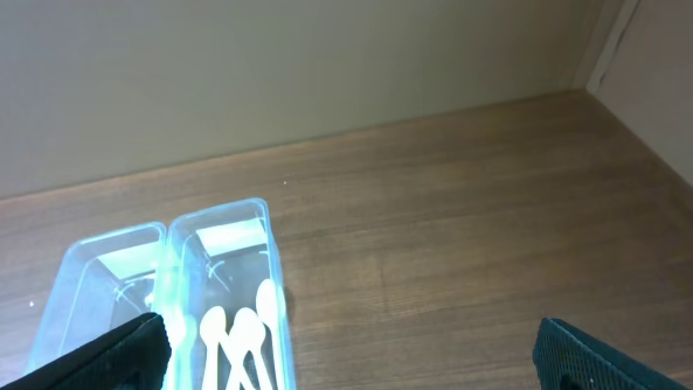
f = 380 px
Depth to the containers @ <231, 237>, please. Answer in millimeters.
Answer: It's 545 millimeters away.
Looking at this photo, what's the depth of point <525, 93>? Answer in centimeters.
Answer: 73.9 centimeters.
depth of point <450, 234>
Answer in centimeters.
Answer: 55.4 centimeters.
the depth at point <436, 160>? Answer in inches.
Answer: Point <436, 160> sits about 25.9 inches away.
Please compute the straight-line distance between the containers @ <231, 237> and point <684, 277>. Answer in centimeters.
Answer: Approximately 59.7 centimeters.
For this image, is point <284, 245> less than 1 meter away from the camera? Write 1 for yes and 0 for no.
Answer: 1
